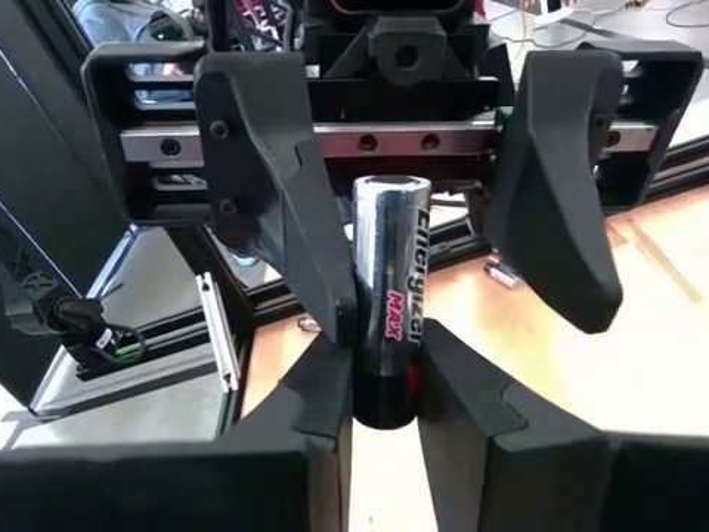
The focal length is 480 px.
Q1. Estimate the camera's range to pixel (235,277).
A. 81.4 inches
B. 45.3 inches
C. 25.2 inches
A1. C.

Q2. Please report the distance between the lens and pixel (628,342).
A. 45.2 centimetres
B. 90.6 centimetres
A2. A.

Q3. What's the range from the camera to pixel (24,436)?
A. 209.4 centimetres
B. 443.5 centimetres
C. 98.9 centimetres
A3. A.

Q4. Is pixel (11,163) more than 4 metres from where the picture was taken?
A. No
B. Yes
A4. A.

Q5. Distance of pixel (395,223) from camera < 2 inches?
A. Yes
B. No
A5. B.

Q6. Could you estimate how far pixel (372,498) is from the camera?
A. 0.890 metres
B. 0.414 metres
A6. B.

